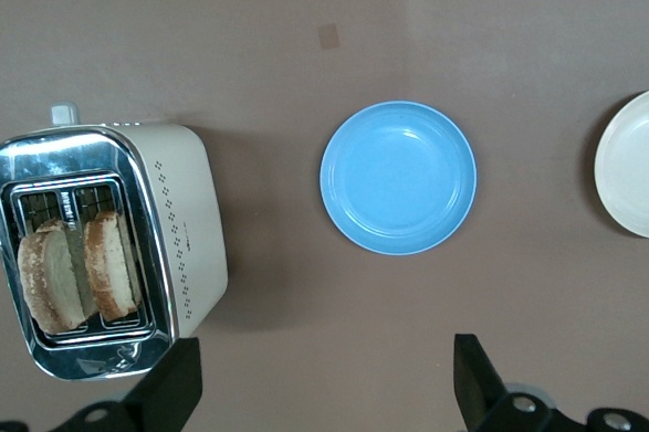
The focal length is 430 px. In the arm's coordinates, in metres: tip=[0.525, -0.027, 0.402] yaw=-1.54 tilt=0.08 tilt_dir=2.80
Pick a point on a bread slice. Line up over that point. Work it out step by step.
Bread slice: pixel (106, 245)
Going straight down, the gripper lands at: (358, 181)
Error right in the image ≈ -0.216 m
Error up in the image ≈ -0.021 m
Image right, in the arm's axes = (cos(yaw), sin(yaw)) = (cos(-1.54), sin(-1.54)) = (0.031, -1.000)
Image up, in the arm's axes = (-sin(yaw), cos(yaw)) = (1.000, 0.031)
Move = error right × image right + error up × image up = -0.216 × (0.031, -1.000) + (-0.021) × (1.000, 0.031) = (-0.028, 0.215) m
Goal = tip + move = (0.525, -0.027) + (-0.028, 0.215) = (0.497, 0.188) m
Length of the move = √((-0.028)² + 0.215²) = 0.217 m
Lined up before the move (within 0.02 m)? 0.217 ≥ 0.02, so no
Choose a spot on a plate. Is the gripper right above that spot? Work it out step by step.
Plate: pixel (399, 168)
Going straight down, the gripper lands at: (358, 181)
Error right in the image ≈ 0.055 m
Error up in the image ≈ 0.016 m
Image right, in the arm's axes = (cos(yaw), sin(yaw)) = (cos(-1.54), sin(-1.54)) = (0.031, -1.000)
Image up, in the arm's axes = (-sin(yaw), cos(yaw)) = (1.000, 0.031)
Move = error right × image right + error up × image up = 0.055 × (0.031, -1.000) + 0.016 × (1.000, 0.031) = (0.018, -0.055) m
Goal = tip + move = (0.525, -0.027) + (0.018, -0.055) = (0.543, -0.082) m
Length of the move = √(0.018² + (-0.055)²) = 0.058 m
Lined up (within 0.02 m)? 0.058 ≥ 0.02, so no
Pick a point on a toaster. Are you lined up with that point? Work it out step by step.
Toaster: pixel (146, 172)
Going straight down, the gripper lands at: (358, 181)
Error right in the image ≈ -0.194 m
Error up in the image ≈ 0.038 m
Image right, in the arm's axes = (cos(yaw), sin(yaw)) = (cos(-1.54), sin(-1.54)) = (0.031, -1.000)
Image up, in the arm's axes = (-sin(yaw), cos(yaw)) = (1.000, 0.031)
Move = error right × image right + error up × image up = -0.194 × (0.031, -1.000) + 0.038 × (1.000, 0.031) = (0.032, 0.195) m
Goal = tip + move = (0.525, -0.027) + (0.032, 0.195) = (0.557, 0.168) m
Length of the move = √(0.032² + 0.195²) = 0.198 m
Lined up (within 0.02 m)? 0.198 ≥ 0.02, so no
